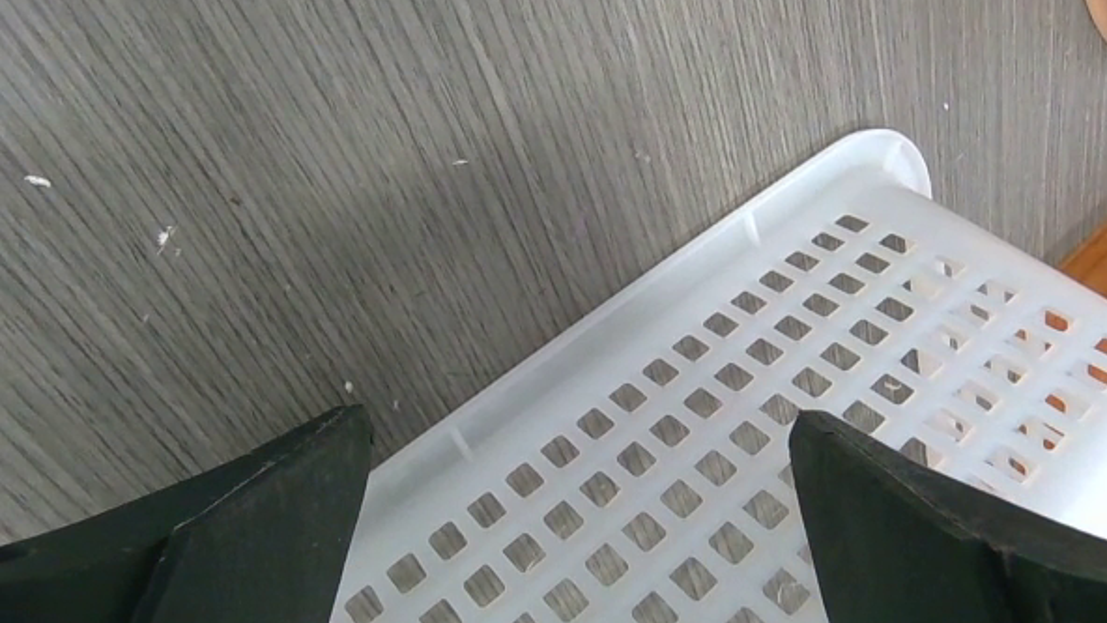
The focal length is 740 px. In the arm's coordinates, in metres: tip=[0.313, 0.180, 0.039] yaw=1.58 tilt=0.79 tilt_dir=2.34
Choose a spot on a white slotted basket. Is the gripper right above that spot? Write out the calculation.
White slotted basket: pixel (580, 595)
Spot straight below the gripper: (504, 378)
Offset right in the image ~ -0.010 m (measured in the arm's xy plane; from this camera angle, the point appears right of the landing spot)
Offset up in the image ~ -0.027 m
Image right, in the arm's axes = (cos(yaw), sin(yaw)) = (cos(1.58), sin(1.58)) = (-0.009, 1.000)
Image up, in the arm's axes = (-sin(yaw), cos(yaw)) = (-1.000, -0.009)
Move = offset right * image right + offset up * image up = -0.010 * (-0.009, 1.000) + (-0.027) * (-1.000, -0.009) = (0.027, -0.010) m
Goal = tip + move = (0.313, 0.180) + (0.027, -0.010) = (0.340, 0.170) m
Length of the move = sqrt(0.027**2 + (-0.010)**2) = 0.029 m
Lined up (within 0.02 m)? 0.029 >= 0.02, so no
